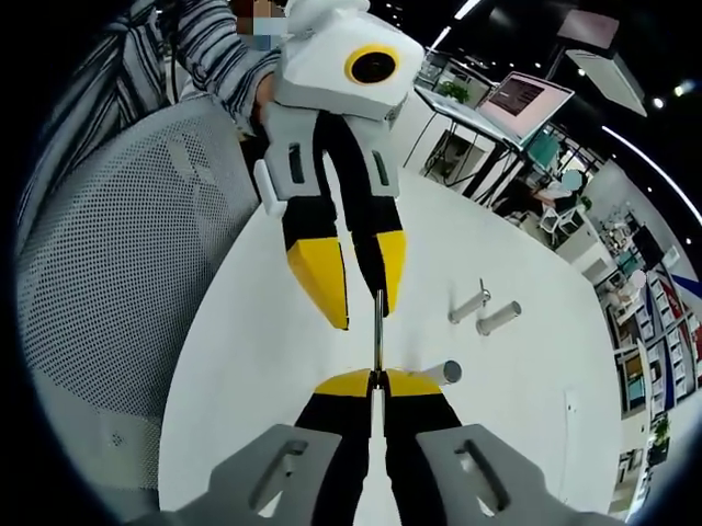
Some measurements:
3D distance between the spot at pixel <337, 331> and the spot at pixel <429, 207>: 0.293 m
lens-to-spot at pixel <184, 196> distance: 0.168 m
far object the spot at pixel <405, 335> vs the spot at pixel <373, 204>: the spot at pixel <405, 335>
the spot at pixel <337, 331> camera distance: 0.216 m
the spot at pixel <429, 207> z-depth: 0.404 m
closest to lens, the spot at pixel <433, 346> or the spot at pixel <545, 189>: the spot at pixel <433, 346>
